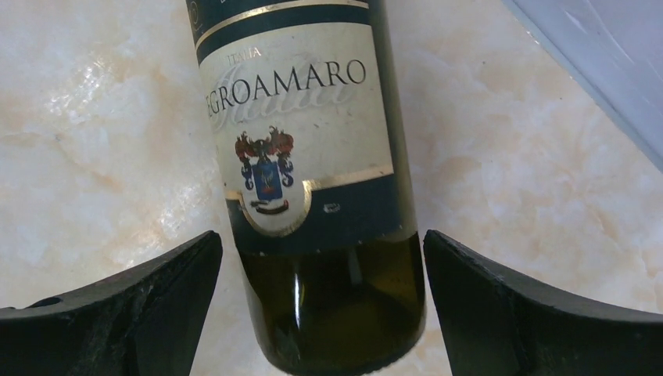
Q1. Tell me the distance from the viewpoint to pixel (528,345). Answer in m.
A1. 0.072

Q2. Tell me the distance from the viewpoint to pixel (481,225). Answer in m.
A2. 0.192

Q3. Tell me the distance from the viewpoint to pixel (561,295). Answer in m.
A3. 0.081

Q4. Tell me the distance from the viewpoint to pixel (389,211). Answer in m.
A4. 0.114

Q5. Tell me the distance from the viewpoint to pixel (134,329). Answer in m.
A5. 0.081

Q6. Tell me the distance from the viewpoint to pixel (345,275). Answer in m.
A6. 0.110

